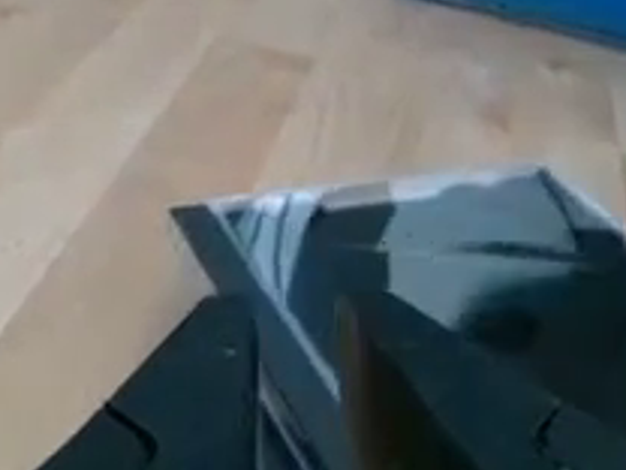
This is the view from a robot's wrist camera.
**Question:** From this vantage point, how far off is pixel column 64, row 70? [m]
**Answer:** About 0.41 meters.

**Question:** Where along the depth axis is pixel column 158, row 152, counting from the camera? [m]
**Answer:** Approximately 0.37 meters.

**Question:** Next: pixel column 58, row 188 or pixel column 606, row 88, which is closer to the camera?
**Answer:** Closer: pixel column 58, row 188

